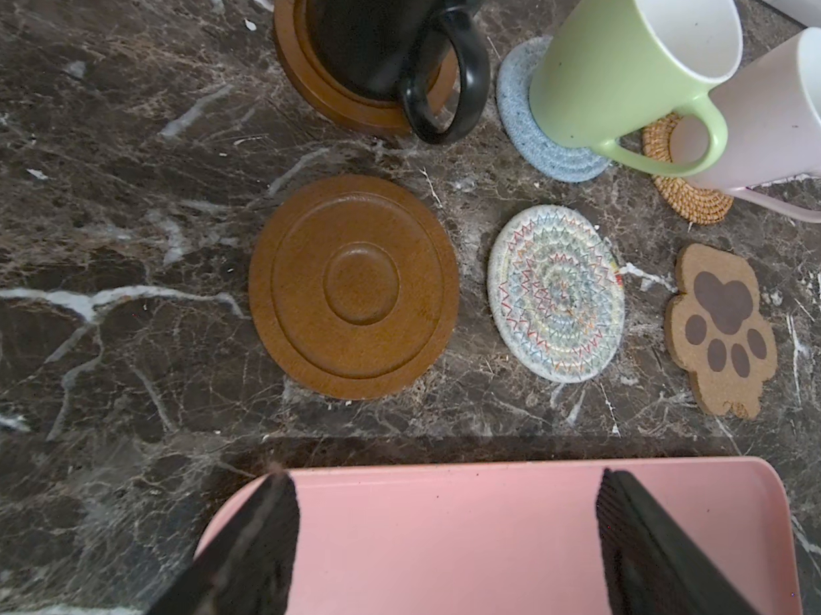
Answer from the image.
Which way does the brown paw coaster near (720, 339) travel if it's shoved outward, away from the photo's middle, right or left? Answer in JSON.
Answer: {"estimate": "right"}
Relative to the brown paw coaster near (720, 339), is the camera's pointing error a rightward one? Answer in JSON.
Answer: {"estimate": "no"}
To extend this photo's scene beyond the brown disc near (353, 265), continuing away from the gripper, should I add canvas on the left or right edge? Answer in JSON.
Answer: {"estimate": "left"}
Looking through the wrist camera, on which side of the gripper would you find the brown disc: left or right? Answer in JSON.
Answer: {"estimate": "left"}
